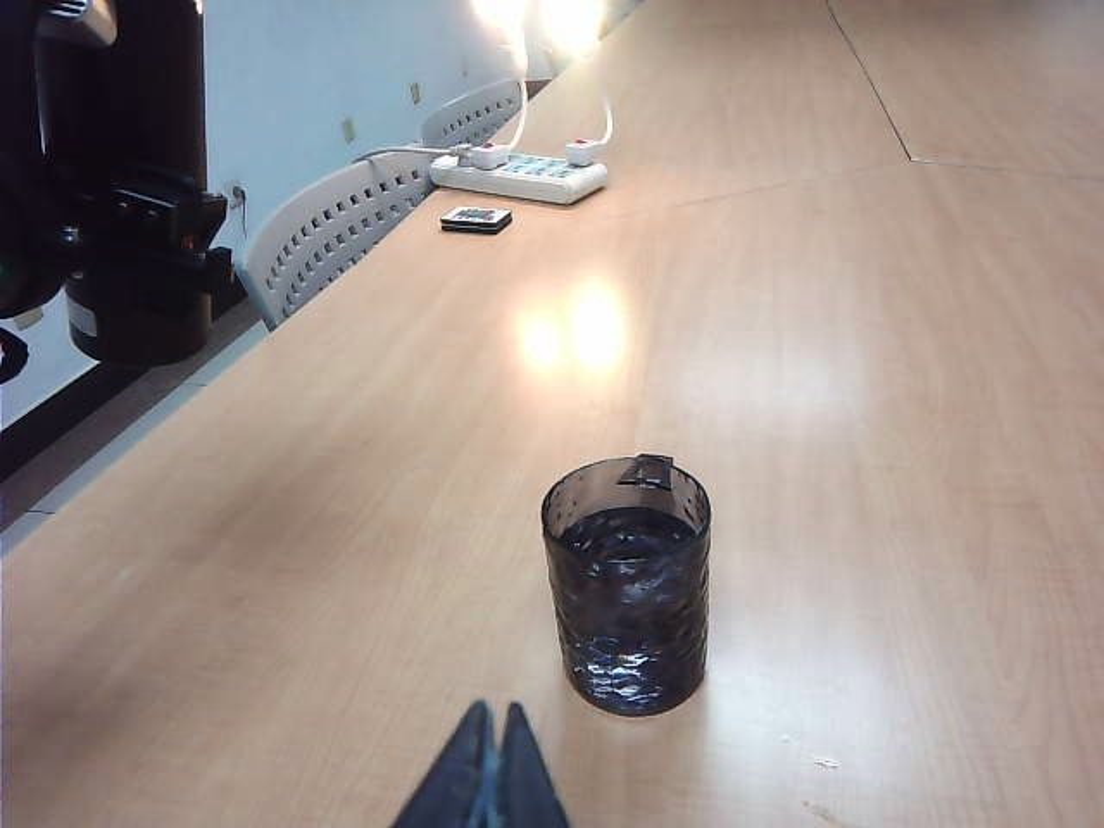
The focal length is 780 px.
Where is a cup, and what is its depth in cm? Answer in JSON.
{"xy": [628, 582], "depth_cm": 33.2}
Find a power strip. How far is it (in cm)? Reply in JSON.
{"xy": [520, 175], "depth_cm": 112.6}
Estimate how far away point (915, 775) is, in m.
0.335
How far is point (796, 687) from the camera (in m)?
0.379
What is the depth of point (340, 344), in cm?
76.9
